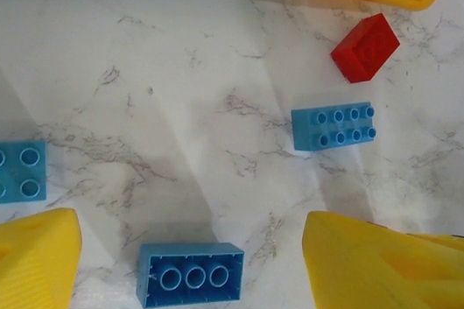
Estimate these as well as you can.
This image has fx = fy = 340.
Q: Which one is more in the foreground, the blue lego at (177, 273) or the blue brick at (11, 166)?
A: The blue brick
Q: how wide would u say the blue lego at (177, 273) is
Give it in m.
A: 0.034 metres
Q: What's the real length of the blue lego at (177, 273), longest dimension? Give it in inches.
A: 2.6 inches
